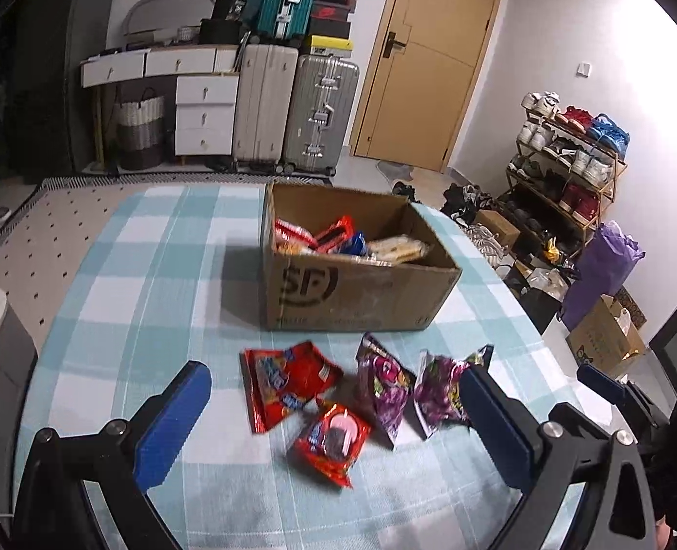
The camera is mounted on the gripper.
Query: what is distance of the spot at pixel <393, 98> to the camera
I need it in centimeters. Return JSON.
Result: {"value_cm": 206.2}
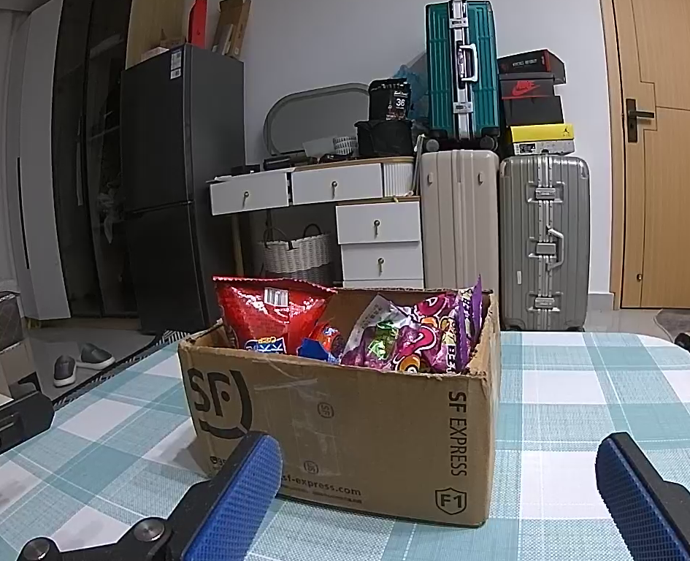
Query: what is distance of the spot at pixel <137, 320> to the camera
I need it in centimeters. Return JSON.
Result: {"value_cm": 253.7}
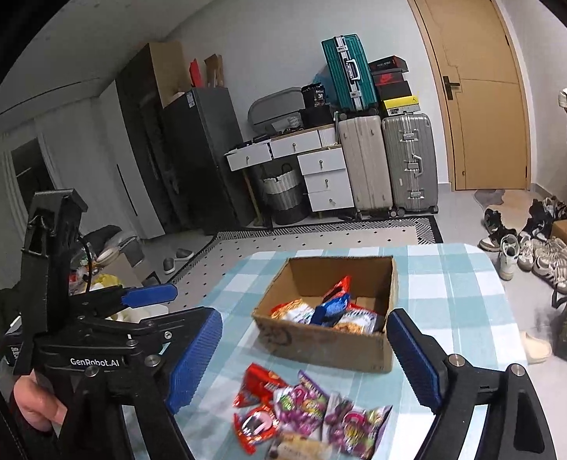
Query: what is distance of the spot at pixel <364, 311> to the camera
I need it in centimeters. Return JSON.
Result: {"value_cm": 34.0}
